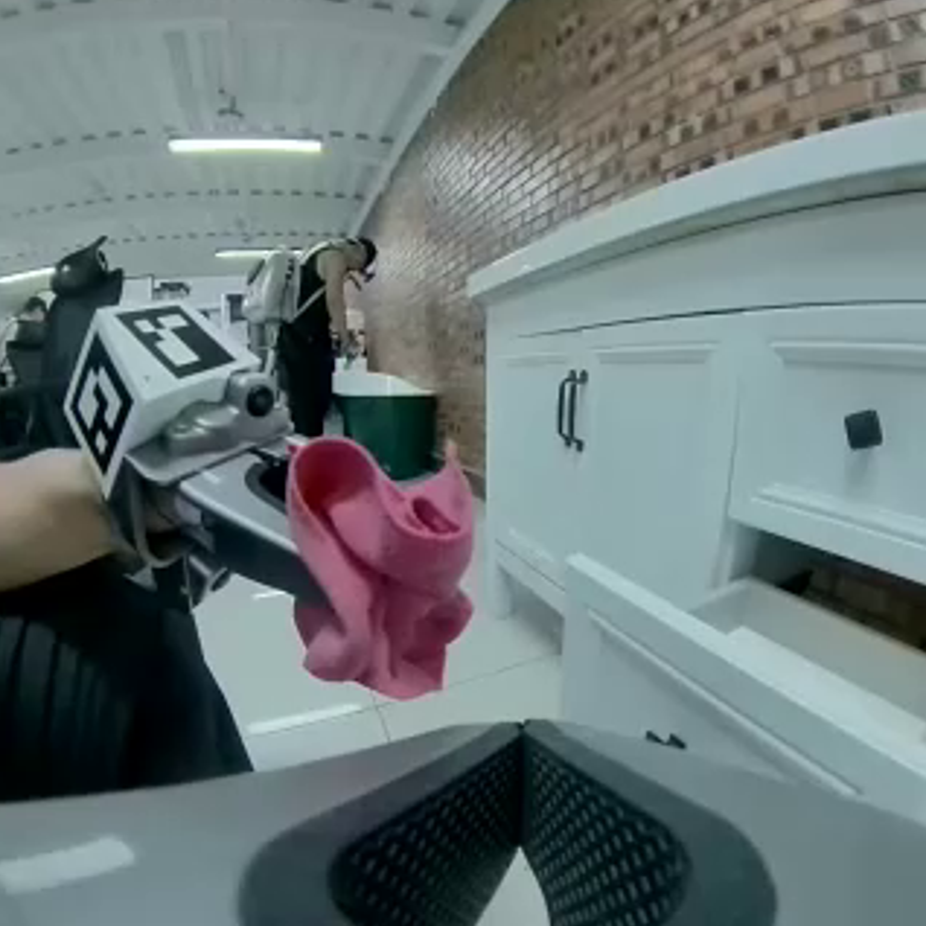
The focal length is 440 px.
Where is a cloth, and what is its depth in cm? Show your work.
Position in the image: (385, 548)
Edge pixels: (310, 567), (464, 567)
Span in the image = 464 − 310 = 154 px
Real span ≈ 6.0 cm
Distance from the camera = focal length × real span ÷ span in the image = 440 × 6.0 ÷ 154 = 17.1 cm
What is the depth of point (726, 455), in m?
0.449
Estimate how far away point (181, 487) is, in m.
0.170
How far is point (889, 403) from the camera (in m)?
0.295
